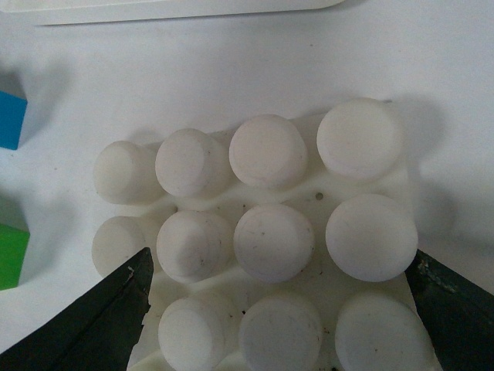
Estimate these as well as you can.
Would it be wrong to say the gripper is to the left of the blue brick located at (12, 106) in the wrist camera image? Yes
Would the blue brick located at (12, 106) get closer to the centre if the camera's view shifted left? Yes
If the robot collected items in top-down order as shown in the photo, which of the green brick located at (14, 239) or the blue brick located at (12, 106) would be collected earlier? The blue brick
